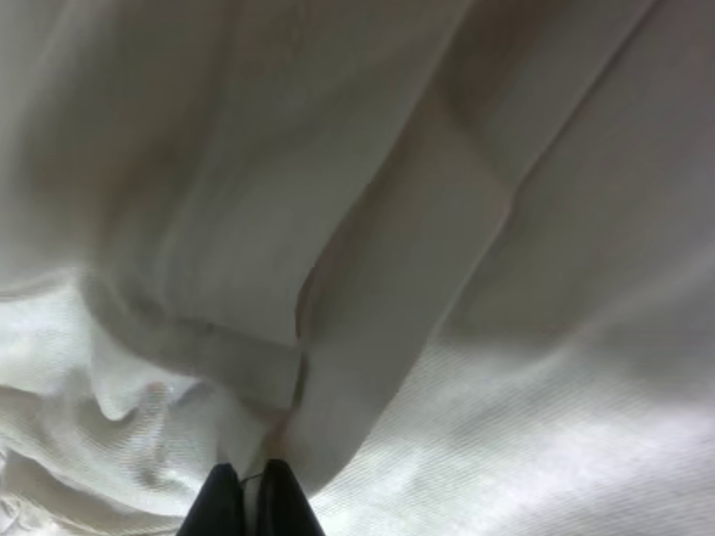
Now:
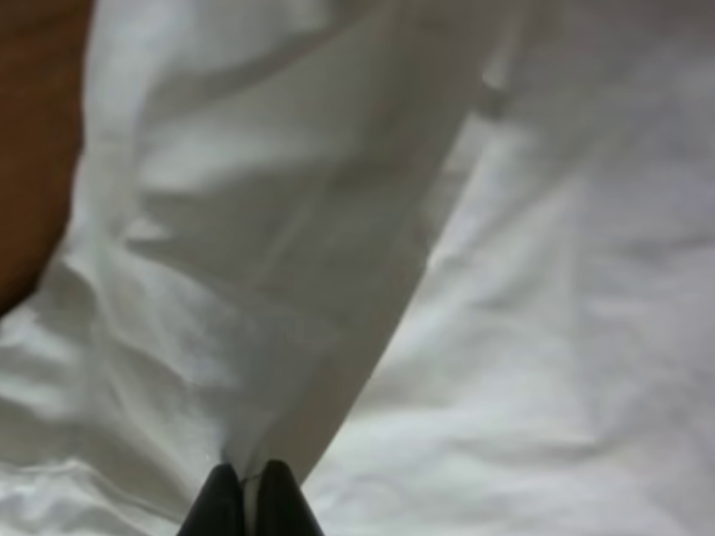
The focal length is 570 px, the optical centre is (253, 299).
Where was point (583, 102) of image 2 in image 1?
out of view
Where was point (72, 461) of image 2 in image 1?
out of view
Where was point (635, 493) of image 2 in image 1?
out of view
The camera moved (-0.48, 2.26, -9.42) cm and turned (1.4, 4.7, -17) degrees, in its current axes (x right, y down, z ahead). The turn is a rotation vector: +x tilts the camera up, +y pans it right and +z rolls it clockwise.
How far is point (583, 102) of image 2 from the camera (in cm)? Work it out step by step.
In image 1: out of view, so can't triangulate
Estimated depth ≈ 13.1 cm
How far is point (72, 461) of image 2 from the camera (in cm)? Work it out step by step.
In image 1: out of view, so can't triangulate
Estimated depth ≈ 21.9 cm
